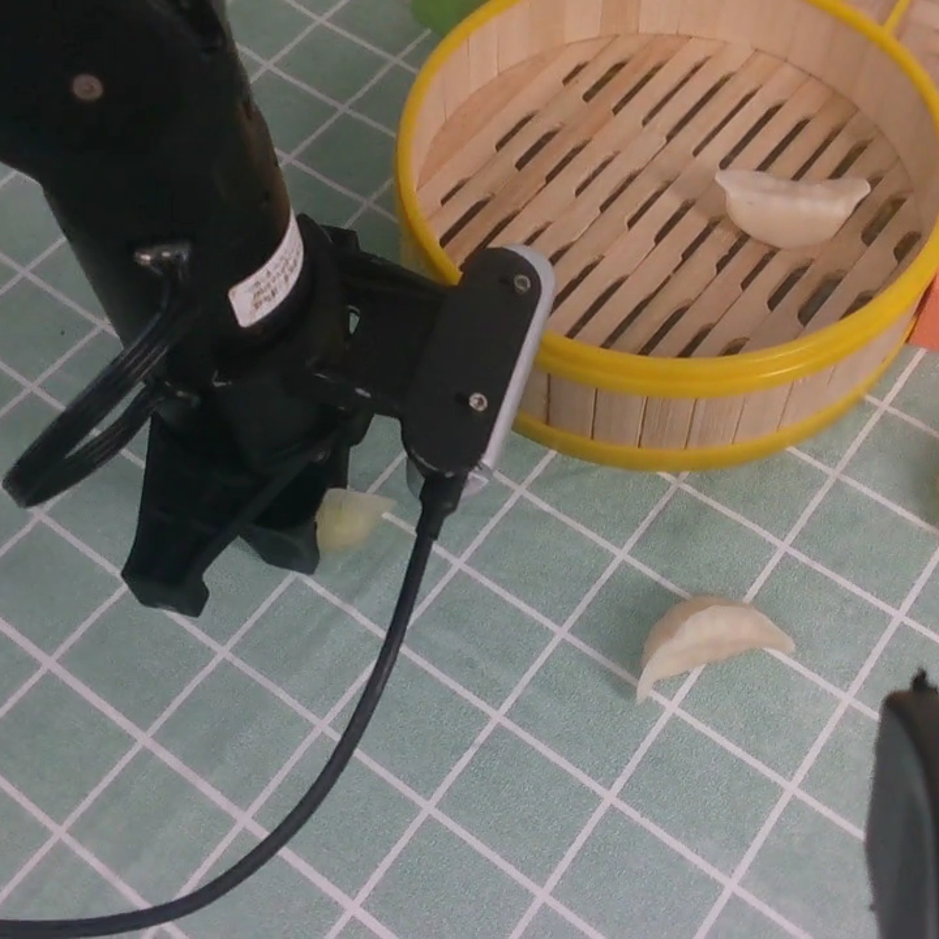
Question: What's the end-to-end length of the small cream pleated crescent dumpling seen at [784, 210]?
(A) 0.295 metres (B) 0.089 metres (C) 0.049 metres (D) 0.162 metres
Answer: (C) 0.049 metres

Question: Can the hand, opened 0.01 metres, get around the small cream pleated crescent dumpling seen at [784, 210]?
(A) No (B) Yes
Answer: (A) No

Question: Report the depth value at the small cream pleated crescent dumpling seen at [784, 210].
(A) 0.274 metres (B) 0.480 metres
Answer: (B) 0.480 metres

